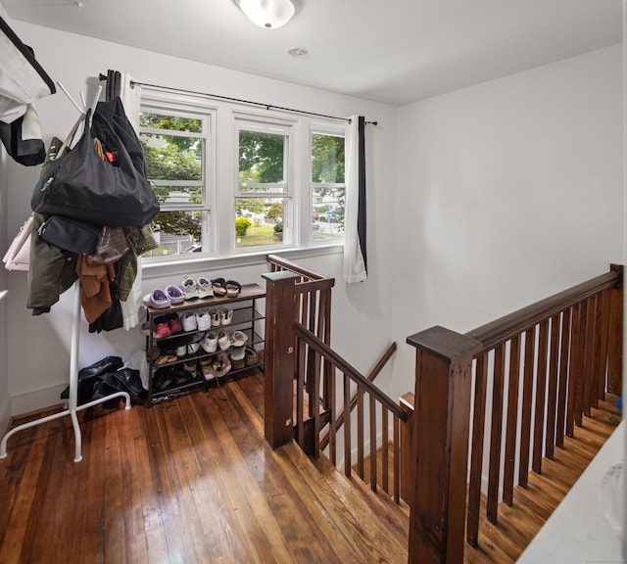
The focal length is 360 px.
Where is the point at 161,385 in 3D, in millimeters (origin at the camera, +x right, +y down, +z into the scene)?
(-1048, 711, 2453)

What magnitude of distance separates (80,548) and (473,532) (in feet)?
5.12

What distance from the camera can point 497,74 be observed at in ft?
9.88

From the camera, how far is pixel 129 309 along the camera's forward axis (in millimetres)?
2348

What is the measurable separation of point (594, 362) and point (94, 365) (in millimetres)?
3228

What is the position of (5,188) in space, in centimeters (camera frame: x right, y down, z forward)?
(-183, -56, 212)

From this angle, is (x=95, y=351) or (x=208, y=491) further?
(x=95, y=351)

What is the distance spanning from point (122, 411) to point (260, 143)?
7.94 feet

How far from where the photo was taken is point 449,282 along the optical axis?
370cm

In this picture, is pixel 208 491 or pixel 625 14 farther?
pixel 208 491

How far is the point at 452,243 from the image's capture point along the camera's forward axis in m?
3.63

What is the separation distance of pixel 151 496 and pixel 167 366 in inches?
40.6

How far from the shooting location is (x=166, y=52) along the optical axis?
255cm

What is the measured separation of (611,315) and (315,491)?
87.7 inches

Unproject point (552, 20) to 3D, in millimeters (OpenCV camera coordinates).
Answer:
(1413, -1552, 2111)

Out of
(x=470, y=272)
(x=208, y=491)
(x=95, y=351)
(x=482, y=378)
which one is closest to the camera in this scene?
(x=482, y=378)

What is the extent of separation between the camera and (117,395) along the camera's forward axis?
2293 millimetres

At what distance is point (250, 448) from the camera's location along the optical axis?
200 centimetres

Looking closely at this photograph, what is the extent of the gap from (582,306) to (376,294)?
2365mm

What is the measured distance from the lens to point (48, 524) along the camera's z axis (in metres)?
1.52

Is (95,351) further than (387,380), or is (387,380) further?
(387,380)

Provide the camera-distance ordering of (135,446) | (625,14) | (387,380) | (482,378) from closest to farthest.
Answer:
(625,14) → (482,378) → (135,446) → (387,380)

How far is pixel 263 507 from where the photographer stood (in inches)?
63.4
